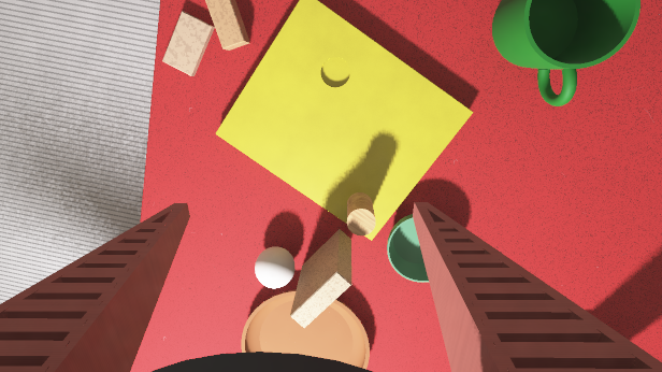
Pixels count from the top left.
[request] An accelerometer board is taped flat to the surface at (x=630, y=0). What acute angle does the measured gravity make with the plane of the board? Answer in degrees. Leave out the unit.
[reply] 2
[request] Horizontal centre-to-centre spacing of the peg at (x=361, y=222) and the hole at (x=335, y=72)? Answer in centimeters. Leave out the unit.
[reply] 13.6
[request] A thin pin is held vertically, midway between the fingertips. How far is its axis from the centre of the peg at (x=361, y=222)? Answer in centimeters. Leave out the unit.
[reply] 8.7
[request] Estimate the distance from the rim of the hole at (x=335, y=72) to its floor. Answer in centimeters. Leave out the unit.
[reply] 0.5
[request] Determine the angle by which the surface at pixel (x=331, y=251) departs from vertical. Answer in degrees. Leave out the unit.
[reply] 0
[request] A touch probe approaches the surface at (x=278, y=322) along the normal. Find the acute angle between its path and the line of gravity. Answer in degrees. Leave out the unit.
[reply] 0
